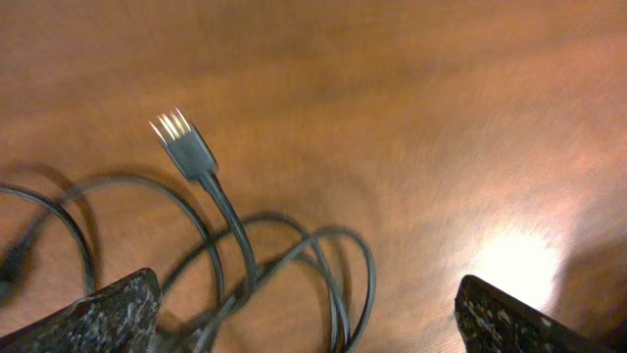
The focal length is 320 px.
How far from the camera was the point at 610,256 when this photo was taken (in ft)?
0.932

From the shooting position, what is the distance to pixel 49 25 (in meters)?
0.247

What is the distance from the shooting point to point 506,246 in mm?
270

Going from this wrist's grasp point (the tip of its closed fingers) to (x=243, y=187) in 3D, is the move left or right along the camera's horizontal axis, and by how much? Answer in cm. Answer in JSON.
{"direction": "left", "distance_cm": 5.4}

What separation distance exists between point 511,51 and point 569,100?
0.075 meters

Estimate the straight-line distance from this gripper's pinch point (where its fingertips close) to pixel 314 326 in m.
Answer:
0.159

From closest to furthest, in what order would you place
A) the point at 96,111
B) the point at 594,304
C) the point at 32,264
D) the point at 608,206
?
the point at 32,264
the point at 96,111
the point at 594,304
the point at 608,206

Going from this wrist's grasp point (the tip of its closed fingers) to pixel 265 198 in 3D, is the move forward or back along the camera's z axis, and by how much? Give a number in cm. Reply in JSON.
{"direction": "forward", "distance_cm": 15.1}

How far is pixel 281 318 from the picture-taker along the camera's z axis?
232 mm

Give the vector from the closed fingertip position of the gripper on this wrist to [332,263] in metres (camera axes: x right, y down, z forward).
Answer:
(0.015, 0.032, 0.149)

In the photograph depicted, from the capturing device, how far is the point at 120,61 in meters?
0.250

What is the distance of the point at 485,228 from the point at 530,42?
0.198 meters

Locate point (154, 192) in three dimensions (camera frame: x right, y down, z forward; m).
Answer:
(-0.119, 0.011, 0.235)

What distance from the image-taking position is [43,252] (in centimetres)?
21.7

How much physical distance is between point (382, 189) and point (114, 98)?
8.79 inches

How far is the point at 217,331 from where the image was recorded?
0.734 feet

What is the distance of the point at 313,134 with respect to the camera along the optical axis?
0.861 ft

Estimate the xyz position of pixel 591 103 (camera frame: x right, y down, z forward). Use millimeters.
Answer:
(276, -73, 313)

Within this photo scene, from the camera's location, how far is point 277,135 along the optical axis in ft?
0.846

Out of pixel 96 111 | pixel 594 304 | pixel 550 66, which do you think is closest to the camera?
pixel 96 111

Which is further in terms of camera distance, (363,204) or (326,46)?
(326,46)

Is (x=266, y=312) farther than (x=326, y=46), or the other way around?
(x=326, y=46)

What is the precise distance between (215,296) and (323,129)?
15.2 cm

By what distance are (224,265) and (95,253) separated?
0.090 metres

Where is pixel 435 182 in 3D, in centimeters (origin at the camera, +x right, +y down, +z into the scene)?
(10.3, 0.5, 27.0)

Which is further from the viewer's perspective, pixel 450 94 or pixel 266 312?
pixel 450 94

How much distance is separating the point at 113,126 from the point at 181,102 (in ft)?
0.174
